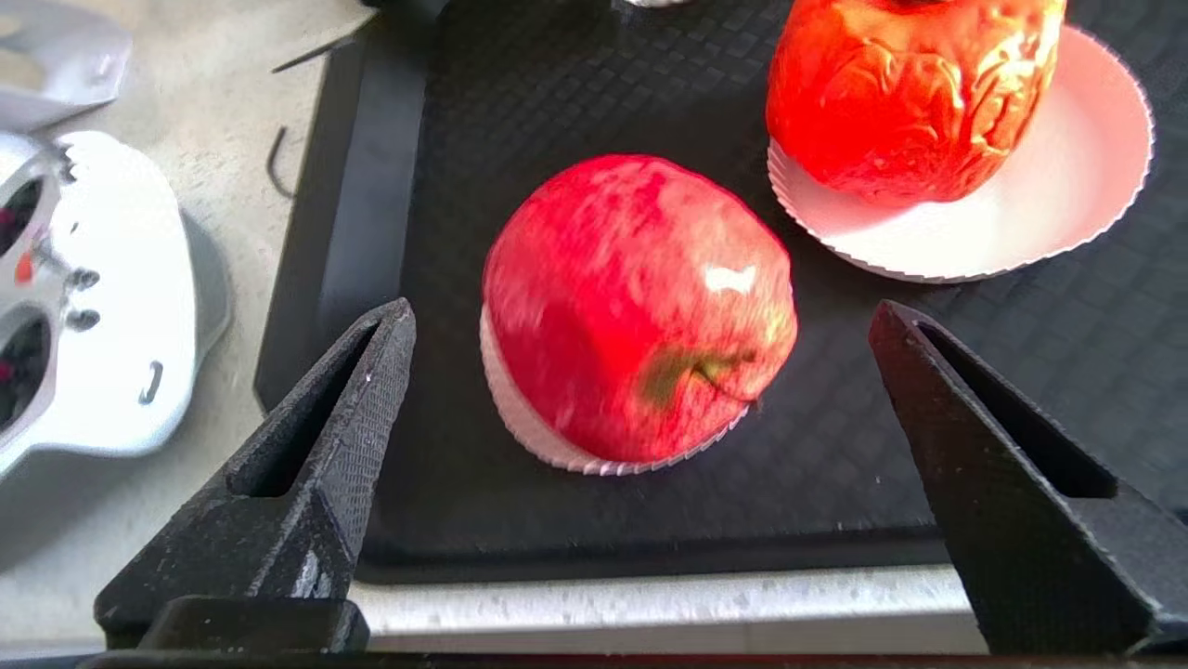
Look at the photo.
Could you tell me the width of the glossy red apple at column 613, row 280? 7.9 cm
How far off is the black tray at column 575, row 520 from whoever took this picture? 19.7 cm
So how far is the black tray at column 575, row 520 from the glossy red apple at column 613, row 280? 9.7 cm
